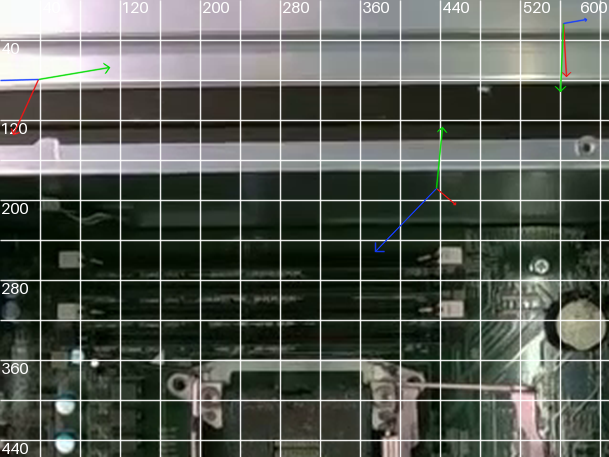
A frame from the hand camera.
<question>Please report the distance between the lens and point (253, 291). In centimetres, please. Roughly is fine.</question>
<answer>31 cm</answer>
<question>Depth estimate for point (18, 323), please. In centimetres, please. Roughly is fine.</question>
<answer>30 cm</answer>
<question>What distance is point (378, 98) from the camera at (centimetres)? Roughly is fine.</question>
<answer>16 cm</answer>
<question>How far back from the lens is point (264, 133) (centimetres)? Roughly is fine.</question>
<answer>16 cm</answer>
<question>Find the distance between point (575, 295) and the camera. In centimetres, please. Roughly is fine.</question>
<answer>31 cm</answer>
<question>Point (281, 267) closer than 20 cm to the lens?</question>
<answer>no</answer>
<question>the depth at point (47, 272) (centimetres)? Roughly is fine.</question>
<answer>30 cm</answer>
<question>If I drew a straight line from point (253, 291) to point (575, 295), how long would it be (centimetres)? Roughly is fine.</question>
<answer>13 cm</answer>
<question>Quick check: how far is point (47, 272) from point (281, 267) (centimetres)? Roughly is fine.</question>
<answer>10 cm</answer>
